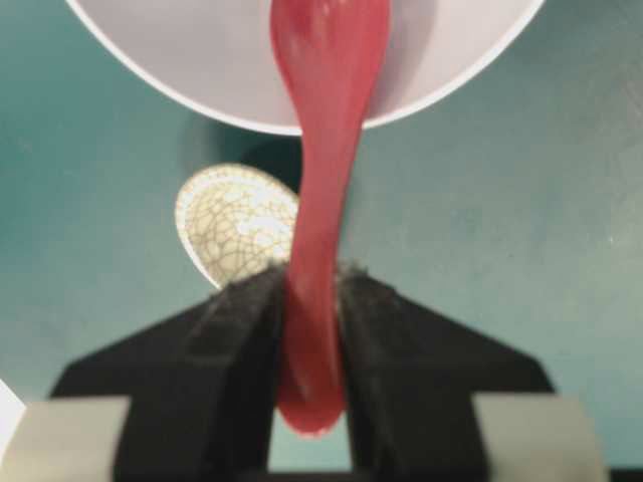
**Question:** depth of the spot at (x=256, y=80)
Measure in cm.
**Answer:** Close to 21.6 cm.

**Question:** depth of the spot at (x=537, y=317)
Measure in cm.
**Answer:** Close to 30.5 cm.

**Question:** depth of the spot at (x=502, y=125)
Measure in cm.
**Answer:** Close to 25.7 cm.

**Question:** depth of the spot at (x=93, y=170)
Measure in cm.
**Answer:** Close to 32.0 cm.

**Question:** depth of the spot at (x=16, y=94)
Measure in cm.
**Answer:** Close to 30.7 cm.

**Question:** depth of the spot at (x=70, y=287)
Measure in cm.
**Answer:** Close to 37.3 cm.

**Question:** What distance separates the spot at (x=458, y=271) from the camera? Measure in cm.
**Answer:** Close to 30.1 cm.

